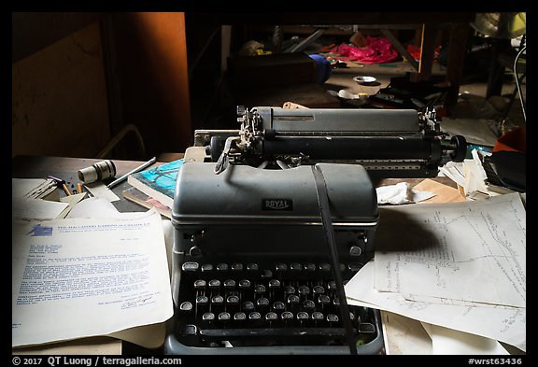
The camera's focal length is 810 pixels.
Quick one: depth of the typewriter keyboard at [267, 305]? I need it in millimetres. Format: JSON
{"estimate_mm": 1126}
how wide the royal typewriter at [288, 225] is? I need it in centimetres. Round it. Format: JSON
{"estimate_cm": 46}
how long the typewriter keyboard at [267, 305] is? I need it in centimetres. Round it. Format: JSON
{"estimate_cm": 28}
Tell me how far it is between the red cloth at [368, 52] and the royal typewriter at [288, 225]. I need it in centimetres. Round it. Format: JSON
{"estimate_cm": 300}
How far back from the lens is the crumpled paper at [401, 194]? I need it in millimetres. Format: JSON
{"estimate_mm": 1411}
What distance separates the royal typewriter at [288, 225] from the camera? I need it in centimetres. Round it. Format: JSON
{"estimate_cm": 116}
